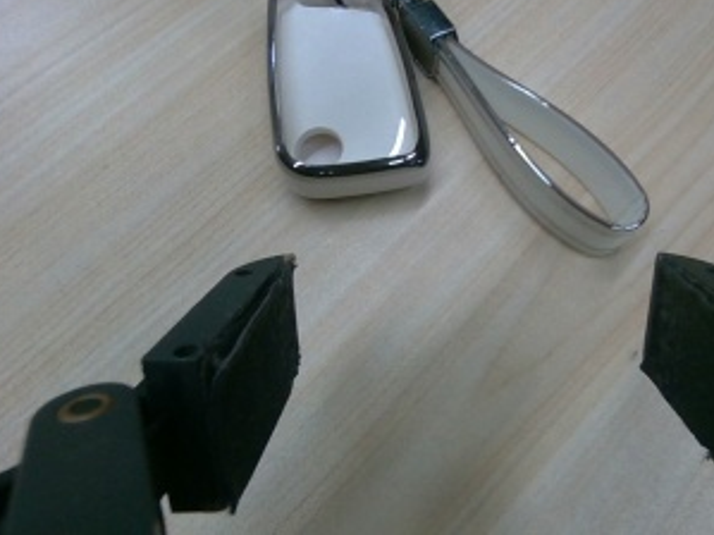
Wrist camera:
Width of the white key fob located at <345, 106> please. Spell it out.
thirty-nine millimetres

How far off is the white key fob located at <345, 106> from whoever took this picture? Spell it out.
one hundred thirty-seven millimetres

